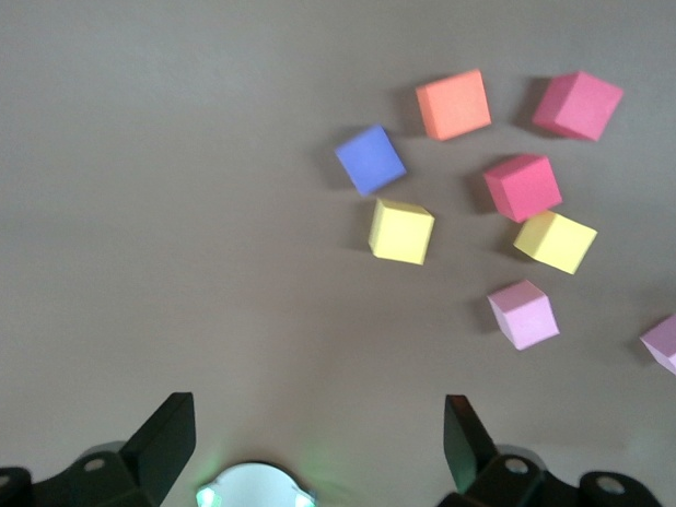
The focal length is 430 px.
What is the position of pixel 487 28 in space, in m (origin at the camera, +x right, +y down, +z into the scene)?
(0.180, -0.271, 0.507)

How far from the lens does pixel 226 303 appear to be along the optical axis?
607 mm

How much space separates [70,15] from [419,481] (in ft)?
2.733

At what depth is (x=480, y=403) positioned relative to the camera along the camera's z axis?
0.672 m

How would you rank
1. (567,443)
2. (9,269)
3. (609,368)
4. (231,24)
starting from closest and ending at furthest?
(231,24)
(9,269)
(609,368)
(567,443)

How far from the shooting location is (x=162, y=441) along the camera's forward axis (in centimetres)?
12.5

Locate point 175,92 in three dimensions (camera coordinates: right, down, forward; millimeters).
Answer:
(-198, -197, 520)

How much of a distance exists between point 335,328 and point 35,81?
0.490 meters

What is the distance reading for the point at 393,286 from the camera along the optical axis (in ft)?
1.985

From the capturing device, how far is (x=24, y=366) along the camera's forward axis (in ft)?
2.063

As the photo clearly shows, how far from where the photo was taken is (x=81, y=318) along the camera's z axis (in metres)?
0.608

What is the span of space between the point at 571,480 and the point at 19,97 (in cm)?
101.4

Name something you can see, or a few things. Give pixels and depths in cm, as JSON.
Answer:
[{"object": "orange cube", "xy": [452, 104], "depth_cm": 47.5}]

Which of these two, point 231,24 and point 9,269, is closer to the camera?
point 231,24

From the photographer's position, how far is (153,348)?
626 millimetres

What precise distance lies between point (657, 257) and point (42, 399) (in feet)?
3.098

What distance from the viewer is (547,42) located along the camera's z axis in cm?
51.4

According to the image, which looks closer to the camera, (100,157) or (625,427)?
(100,157)
